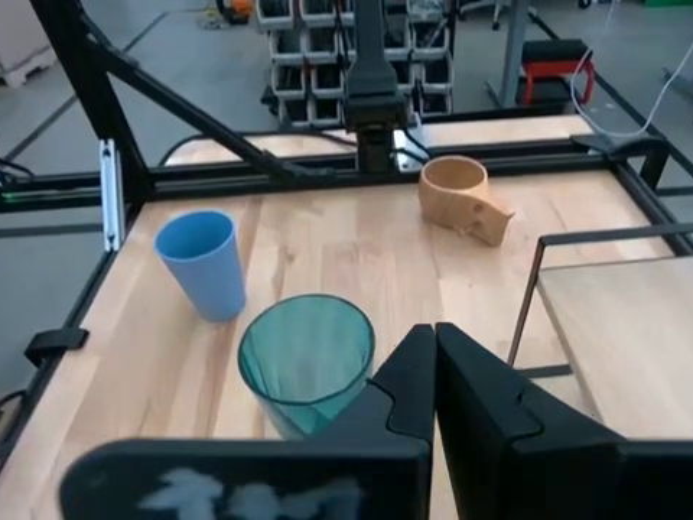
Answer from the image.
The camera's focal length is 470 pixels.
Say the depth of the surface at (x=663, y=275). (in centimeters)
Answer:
33.2 cm
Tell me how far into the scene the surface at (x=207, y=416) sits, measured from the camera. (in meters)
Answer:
0.455 m
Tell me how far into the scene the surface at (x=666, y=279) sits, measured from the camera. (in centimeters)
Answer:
32.9 cm
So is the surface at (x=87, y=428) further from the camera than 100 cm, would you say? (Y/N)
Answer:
N
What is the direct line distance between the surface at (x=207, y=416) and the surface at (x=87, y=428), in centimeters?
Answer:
11.3 cm
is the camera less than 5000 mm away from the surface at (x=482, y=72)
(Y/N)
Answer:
Y
